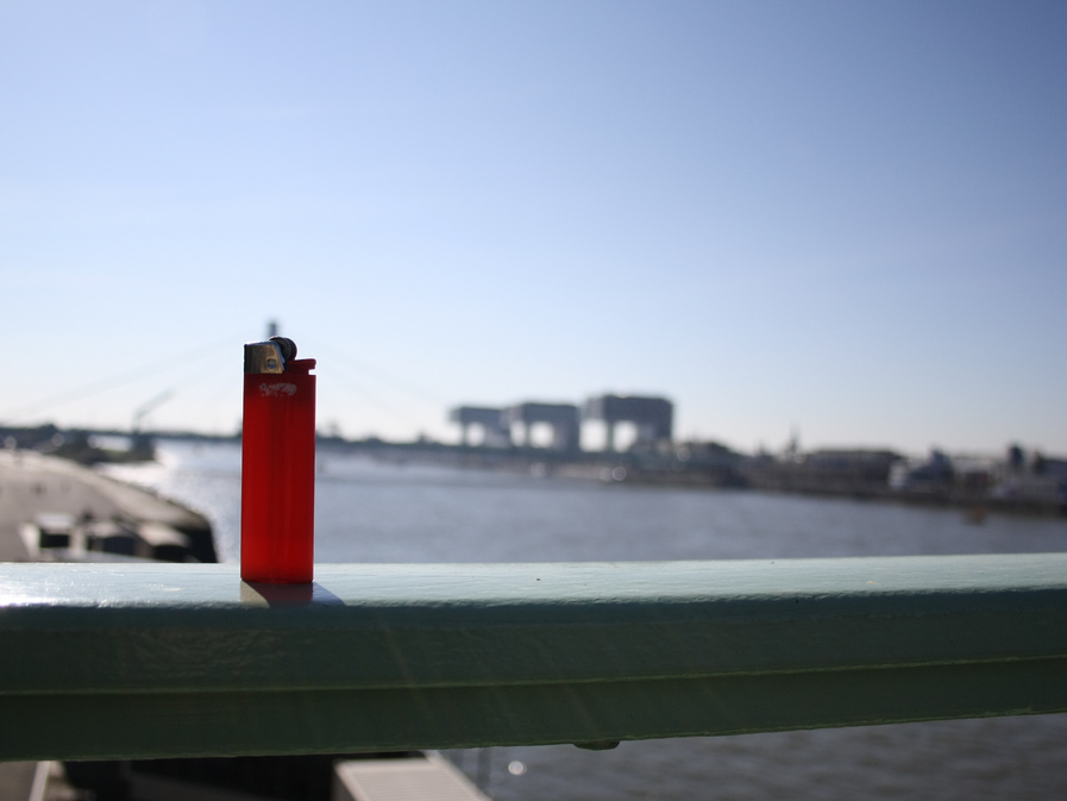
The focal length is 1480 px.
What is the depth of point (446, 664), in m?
0.49
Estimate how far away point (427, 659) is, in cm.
48.6
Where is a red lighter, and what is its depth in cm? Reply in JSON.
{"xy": [278, 463], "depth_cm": 48.8}
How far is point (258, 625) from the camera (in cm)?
48.5
